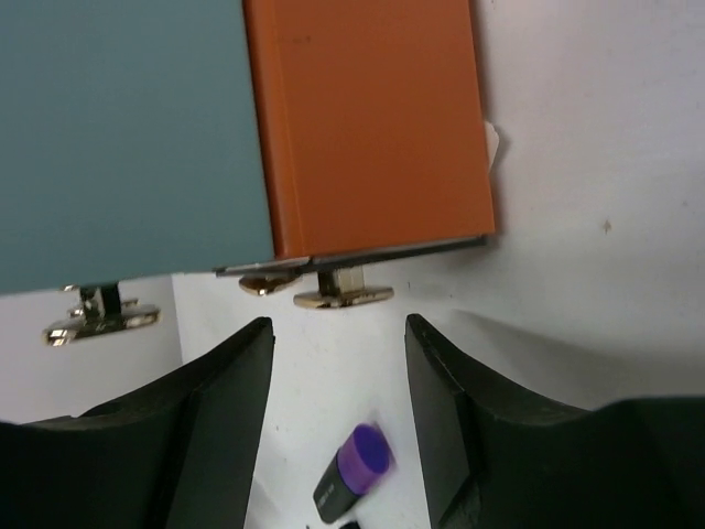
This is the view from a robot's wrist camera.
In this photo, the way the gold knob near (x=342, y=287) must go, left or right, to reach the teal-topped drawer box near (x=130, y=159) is left.
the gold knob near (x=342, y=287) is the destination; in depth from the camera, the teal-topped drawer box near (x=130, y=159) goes farther
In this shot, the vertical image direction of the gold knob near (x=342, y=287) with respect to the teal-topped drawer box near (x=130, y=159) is down.
